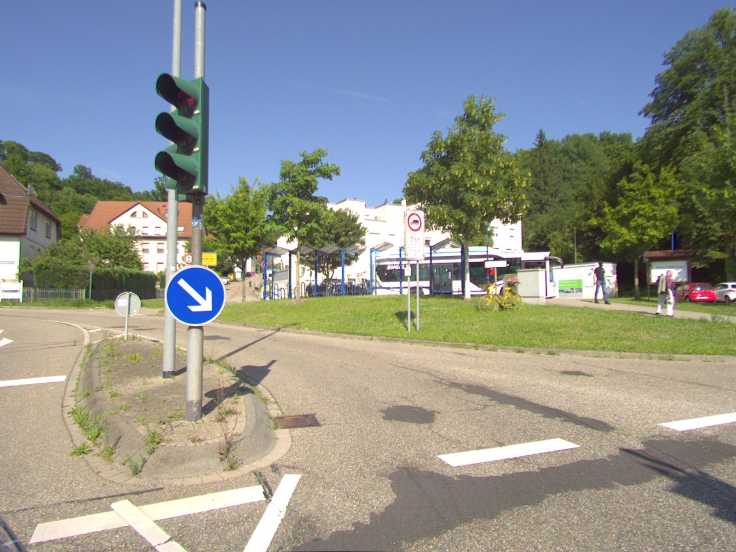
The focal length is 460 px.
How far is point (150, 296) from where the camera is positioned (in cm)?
4543

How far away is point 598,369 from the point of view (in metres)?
9.13

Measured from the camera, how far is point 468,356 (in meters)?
10.8

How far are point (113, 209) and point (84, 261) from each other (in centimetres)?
4388

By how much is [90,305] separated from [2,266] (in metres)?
8.32

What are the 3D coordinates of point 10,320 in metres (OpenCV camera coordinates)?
(-15.32, 1.87, 18.69)

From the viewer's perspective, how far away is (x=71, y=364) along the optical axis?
28.9 feet

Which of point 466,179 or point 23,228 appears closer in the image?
point 466,179

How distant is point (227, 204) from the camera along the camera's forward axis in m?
23.5

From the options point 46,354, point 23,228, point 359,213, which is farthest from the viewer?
point 359,213

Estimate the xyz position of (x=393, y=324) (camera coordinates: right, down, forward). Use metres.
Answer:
(0.86, 1.61, 15.67)

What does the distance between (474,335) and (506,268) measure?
460cm

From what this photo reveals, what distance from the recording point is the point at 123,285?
37675 mm

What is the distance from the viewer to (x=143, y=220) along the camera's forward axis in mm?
67829

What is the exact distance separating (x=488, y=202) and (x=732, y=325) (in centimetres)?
812

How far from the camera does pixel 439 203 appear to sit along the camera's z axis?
20.2 m

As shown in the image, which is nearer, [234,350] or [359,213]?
[234,350]

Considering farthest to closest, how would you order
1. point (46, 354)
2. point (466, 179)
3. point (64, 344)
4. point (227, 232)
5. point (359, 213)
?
point (359, 213) → point (227, 232) → point (466, 179) → point (64, 344) → point (46, 354)

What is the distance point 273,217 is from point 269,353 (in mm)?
12351

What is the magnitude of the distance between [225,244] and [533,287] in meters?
15.8

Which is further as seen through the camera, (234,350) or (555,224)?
(555,224)

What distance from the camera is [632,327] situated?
1356cm

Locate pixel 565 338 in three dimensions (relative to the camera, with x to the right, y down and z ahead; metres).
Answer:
(5.06, 1.57, 12.21)
